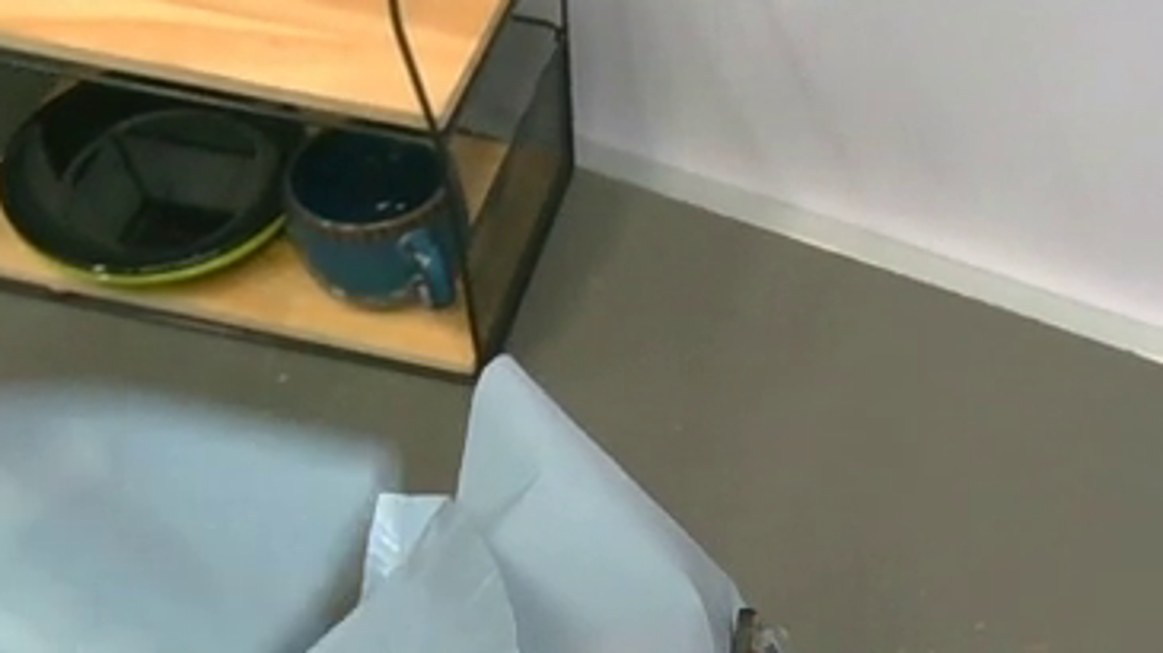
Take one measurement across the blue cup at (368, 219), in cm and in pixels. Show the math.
Real span ≈ 7.5 cm
Edge pixels: (288, 219), (450, 219)
Span in pixels = 450 − 288 = 162 px
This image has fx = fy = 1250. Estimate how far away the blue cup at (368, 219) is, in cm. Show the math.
Distance = focal length × real span / span in pixels = 1250 × 7.5 / 162 = 57.9 cm
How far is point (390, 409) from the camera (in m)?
0.611
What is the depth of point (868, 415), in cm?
63.4
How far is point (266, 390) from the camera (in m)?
0.611
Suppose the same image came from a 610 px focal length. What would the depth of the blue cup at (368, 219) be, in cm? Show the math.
Distance = focal length × real span / span in pixels = 610 × 7.5 / 162 = 28.2 cm
